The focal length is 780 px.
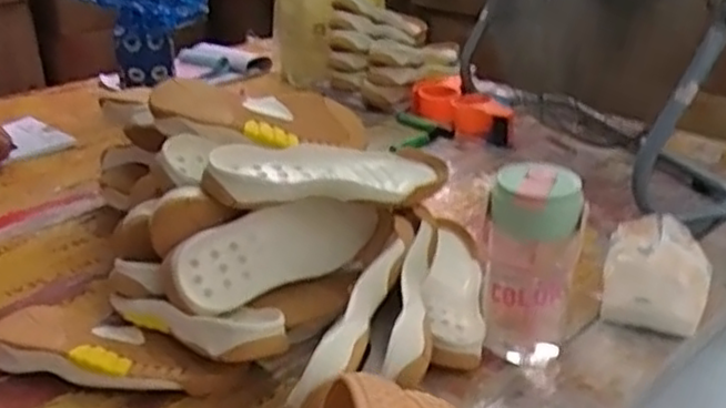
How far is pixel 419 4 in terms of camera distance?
2743mm

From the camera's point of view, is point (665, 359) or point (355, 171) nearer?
point (665, 359)

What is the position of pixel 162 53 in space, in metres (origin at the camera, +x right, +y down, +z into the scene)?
(-0.401, -0.301, 1.553)

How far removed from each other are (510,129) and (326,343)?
2.523 feet

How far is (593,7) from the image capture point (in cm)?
121.6

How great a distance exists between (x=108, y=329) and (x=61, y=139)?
2.407 ft

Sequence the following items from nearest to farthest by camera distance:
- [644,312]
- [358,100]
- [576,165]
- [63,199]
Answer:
[644,312] → [63,199] → [576,165] → [358,100]

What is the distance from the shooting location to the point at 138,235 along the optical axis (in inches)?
31.56

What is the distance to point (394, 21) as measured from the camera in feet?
5.294

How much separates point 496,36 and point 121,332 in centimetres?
87.2

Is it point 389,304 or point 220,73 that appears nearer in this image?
point 389,304

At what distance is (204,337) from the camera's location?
27.38 inches

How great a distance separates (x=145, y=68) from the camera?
1553 mm

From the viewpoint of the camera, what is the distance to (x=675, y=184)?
1.187 meters

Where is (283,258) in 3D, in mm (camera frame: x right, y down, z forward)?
(-82, 57, 803)

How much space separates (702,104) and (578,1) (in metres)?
1.047

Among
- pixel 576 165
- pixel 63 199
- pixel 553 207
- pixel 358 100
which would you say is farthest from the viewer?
pixel 358 100

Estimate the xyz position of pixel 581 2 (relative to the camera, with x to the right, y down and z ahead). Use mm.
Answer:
(340, -314, 1208)

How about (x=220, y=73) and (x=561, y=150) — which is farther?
(x=220, y=73)

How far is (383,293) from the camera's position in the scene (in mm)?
725

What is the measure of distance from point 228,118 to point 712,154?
849 mm

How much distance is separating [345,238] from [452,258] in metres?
0.128

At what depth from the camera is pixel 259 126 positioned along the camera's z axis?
2.832 ft
